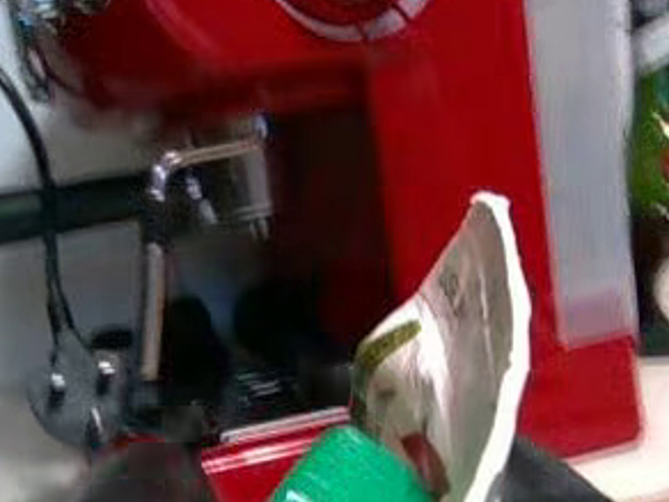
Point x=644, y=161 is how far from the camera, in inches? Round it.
approximately 22 inches
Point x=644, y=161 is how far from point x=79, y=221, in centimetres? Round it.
approximately 33 centimetres
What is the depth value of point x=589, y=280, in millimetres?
approximately 415 millimetres
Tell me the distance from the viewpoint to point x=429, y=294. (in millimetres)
approximately 103 millimetres
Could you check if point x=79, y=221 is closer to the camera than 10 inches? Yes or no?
no
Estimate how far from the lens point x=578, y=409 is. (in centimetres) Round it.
approximately 41 centimetres
